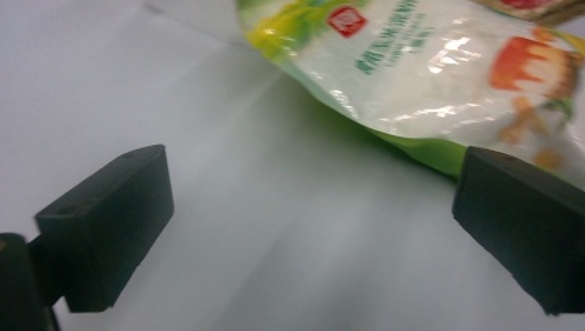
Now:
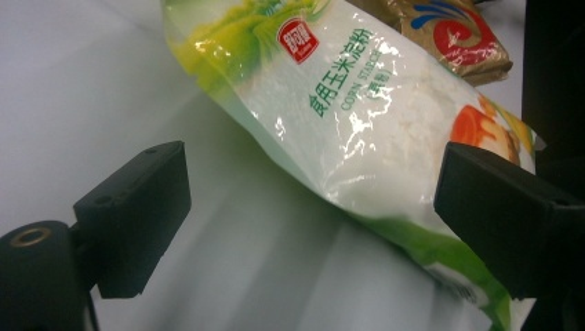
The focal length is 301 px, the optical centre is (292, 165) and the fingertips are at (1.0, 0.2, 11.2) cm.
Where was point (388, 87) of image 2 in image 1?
[431, 40]
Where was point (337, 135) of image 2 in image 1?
[381, 86]
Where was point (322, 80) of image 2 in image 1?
[369, 48]
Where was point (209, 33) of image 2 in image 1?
[269, 23]
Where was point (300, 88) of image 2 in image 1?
[347, 55]
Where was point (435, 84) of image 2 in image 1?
[479, 27]
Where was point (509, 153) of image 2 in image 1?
[564, 70]
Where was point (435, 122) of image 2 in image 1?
[476, 58]
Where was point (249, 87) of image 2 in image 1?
[300, 55]
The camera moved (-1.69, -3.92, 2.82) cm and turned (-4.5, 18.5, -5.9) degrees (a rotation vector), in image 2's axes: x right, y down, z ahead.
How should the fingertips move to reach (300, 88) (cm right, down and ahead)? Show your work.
In image 1: (347, 55)
Lens distortion: small
Corrected for the turn = (347, 55) rotated by (4.5, -18.5, 5.9) degrees = (262, 30)
Parallax in y = 30 - 88 = -58 px
Pixels from centre = 30 - 165 = -135 px
Depth = (focal length × move down - pixels from centre × move ahead) / parallax = (301 × (-3.92) - (-135) × 2.82) / (-58) = (-1179.92 - (-380.7)) / (-58) = -799.22 / (-58) = 13.8 cm
Right of the camera = (x - centre x) × depth / focal length = (300 - 292) × 13.8 / 301 = 0.4 cm
Down from the camera = (y - centre y) × depth / focal length = (88 - 165) × 13.8 / 301 = -3.5 cm
Offset = (right, down, depth) - fingertips = (0.4, -3.5, 13.8) - (1.0, 0.2, 11.2) = (-0.6, -3.7, 2.6) cm
Between the fingers? no
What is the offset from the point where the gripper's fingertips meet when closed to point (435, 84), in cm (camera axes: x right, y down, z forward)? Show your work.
In image 1: (479, 27)
Lens distortion: small
Corrected for the turn = (479, 27) rotated by (4.5, -18.5, 5.9) degrees = (380, 32)
Parallax in x = 380 - 435 = -55 px
Pixels from centre = 380 - 292 = 88 px
Depth = (focal length × move right - pixels from centre × move ahead) / parallax = (301 × (-1.69) - 88 × 2.82) / (-55) = (-508.69 - 248.16) / (-55) = -756.85 / (-55) = 13.8 cm
Right of the camera = (x - centre x) × depth / focal length = (435 - 292) × 13.8 / 301 = 6.6 cm
Down from the camera = (y - centre y) × depth / focal length = (84 - 165) × 13.8 / 301 = -3.7 cm
Offset = (right, down, depth) - fingertips = (6.6, -3.7, 13.8) - (1.0, 0.2, 11.2) = (5.6, -3.9, 2.6) cm
Between the fingers? no
